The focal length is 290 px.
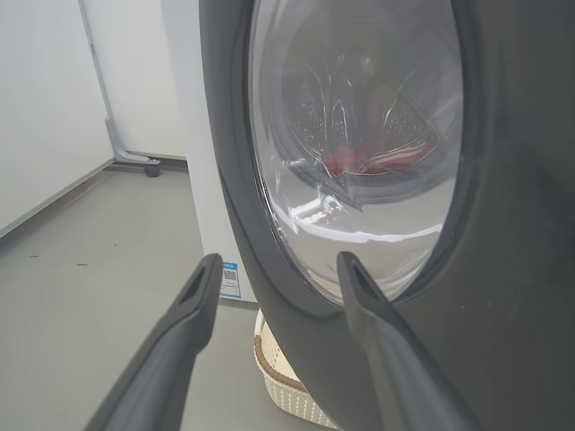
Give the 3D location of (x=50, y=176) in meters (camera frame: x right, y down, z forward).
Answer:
(-0.731, -0.122, 0.863)

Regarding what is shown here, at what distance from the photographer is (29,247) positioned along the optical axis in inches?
29.82

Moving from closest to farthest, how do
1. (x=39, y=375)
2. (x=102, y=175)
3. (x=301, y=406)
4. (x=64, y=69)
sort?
(x=301, y=406) → (x=39, y=375) → (x=64, y=69) → (x=102, y=175)

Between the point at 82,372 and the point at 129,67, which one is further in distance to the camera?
the point at 129,67

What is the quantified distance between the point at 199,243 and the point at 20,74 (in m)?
0.655

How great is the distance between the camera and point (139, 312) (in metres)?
0.601

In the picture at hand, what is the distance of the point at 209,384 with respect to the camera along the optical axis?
0.485 m

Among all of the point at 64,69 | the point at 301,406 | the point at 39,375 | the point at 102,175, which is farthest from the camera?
the point at 102,175

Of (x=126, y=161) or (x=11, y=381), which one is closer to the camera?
(x=11, y=381)

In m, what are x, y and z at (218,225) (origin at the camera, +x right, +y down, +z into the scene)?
(-0.123, 0.021, 0.515)

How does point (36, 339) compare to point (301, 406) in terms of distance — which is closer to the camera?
point (301, 406)

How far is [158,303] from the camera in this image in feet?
2.056

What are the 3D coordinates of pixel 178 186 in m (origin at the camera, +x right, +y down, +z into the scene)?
(-0.409, -0.106, 1.084)

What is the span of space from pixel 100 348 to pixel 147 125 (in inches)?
32.76

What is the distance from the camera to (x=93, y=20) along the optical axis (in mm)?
924

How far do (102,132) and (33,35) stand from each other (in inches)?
14.28

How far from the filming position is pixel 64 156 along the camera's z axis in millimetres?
910

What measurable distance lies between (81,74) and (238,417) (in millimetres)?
1119

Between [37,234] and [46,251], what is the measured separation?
0.107 meters

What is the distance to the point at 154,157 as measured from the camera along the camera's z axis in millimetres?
1152

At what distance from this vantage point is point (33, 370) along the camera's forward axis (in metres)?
0.476

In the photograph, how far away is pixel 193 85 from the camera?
39.3cm

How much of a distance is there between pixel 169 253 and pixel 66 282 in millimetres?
245
